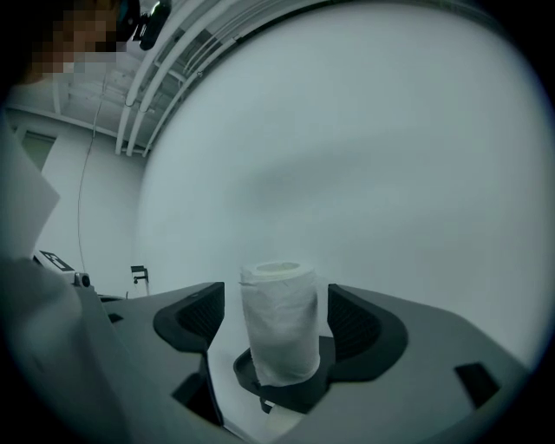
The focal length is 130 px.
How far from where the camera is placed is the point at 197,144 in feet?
1.25

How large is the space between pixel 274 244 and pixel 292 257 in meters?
0.03

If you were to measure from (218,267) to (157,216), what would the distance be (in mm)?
579

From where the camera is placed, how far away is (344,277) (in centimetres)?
13.6

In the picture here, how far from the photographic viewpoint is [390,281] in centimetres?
10.9

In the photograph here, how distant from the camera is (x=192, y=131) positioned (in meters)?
0.45

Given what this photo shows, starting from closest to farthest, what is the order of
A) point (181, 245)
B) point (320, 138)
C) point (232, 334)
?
point (320, 138)
point (232, 334)
point (181, 245)

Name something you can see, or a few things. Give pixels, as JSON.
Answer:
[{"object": "holder", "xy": [291, 395]}, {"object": "roll", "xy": [277, 322]}]

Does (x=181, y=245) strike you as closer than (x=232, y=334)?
No

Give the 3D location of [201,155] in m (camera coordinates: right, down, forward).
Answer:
(-0.224, -0.194, 0.344)

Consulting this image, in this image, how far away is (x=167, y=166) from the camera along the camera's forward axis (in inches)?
21.72

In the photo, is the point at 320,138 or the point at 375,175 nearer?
the point at 375,175

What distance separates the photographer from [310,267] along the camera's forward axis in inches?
6.21

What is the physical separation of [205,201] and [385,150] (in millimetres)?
354

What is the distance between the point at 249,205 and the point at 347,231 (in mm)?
155

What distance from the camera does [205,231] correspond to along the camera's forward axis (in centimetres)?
27.6

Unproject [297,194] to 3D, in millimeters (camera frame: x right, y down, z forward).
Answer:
(30, -35, 179)

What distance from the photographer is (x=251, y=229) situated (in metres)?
0.21
